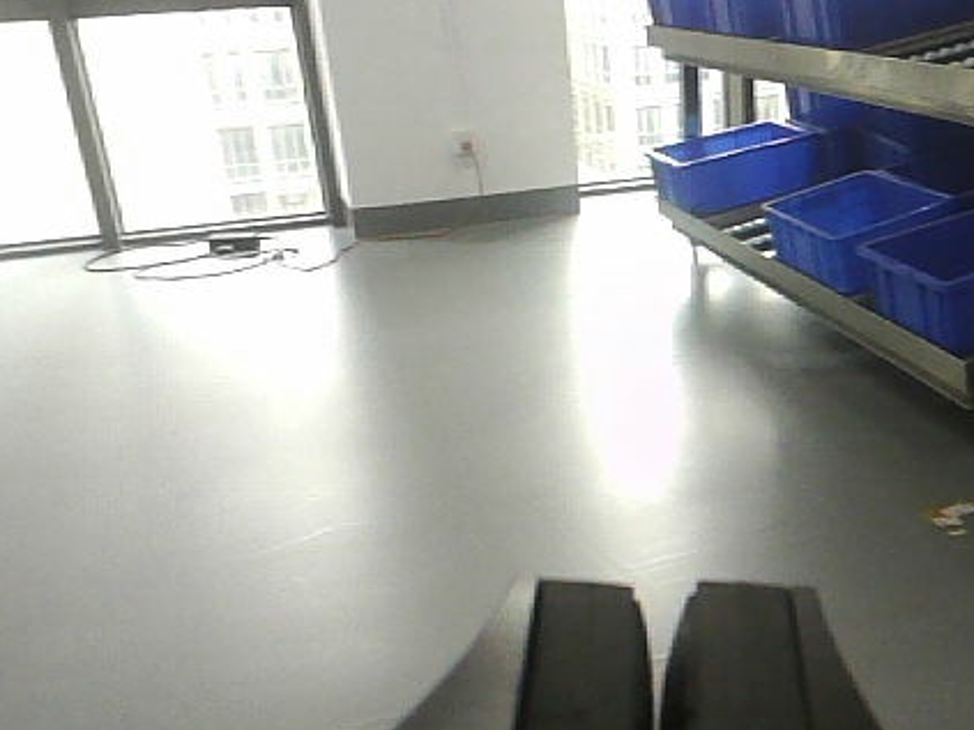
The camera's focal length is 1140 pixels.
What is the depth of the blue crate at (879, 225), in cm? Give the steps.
Actual size ≈ 42.3 cm
Opposite edges: (781, 260), (949, 201)
Size in pixels = √((949 − 781)² + (260 − 201)²) = 178 px
Distance from the camera = focal length × actual size / size in pixels = 1140 × 42.3 / 178 = 270.9 cm
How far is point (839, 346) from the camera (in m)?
2.867
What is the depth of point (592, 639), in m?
0.107
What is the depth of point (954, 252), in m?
2.404
